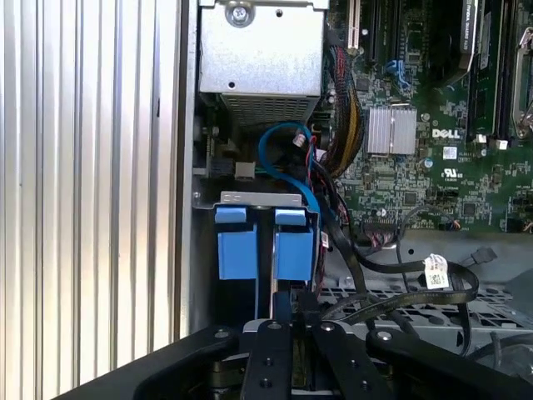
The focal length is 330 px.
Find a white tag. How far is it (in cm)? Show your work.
Pixel: (435, 270)
Edge pixels: (424, 272), (446, 271)
Span in the image = sqrt((446 - 424)^2 + (272 - 271)^2) = 22 px
Real span: about 1.3 cm
Distance from the camera = focal length * real span / span in the image = 330 * 1.3 / 22 = 19.5 cm
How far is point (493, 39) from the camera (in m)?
0.281
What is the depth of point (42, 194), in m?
0.336
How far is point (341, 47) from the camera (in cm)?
23.6
